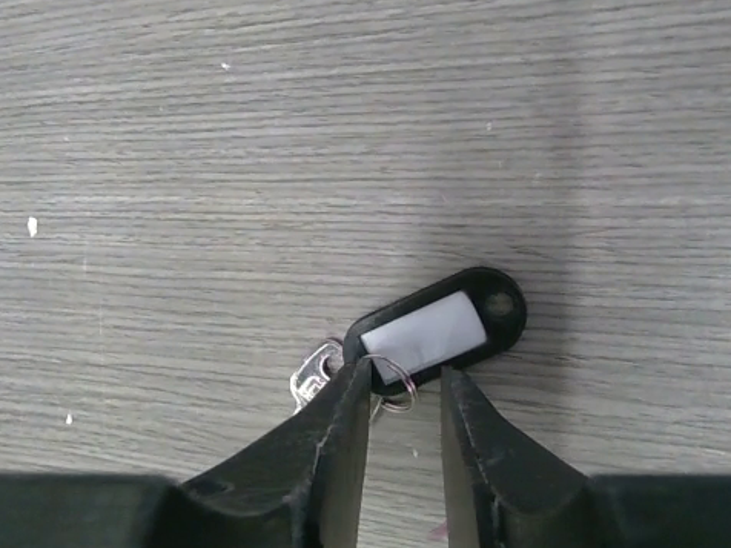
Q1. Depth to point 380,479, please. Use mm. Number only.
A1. 161

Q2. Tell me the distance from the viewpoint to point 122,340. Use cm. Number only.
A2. 18.5

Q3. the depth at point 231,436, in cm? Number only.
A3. 17.6

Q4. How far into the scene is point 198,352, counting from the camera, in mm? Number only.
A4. 176

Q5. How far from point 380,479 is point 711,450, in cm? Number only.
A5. 8.3

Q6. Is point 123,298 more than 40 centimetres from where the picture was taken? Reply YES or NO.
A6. NO

